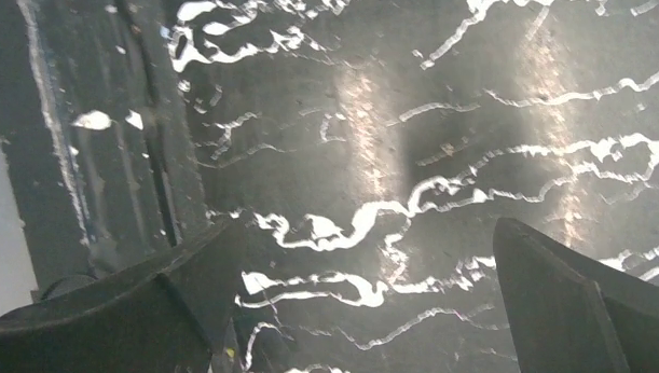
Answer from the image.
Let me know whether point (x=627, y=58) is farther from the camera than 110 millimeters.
yes

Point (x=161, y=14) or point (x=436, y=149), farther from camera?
point (x=161, y=14)

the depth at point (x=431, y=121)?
262 millimeters

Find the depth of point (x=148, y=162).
332 millimeters

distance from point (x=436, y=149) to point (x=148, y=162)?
197 millimeters

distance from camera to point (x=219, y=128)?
306 millimeters

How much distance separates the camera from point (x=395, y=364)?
297 millimeters

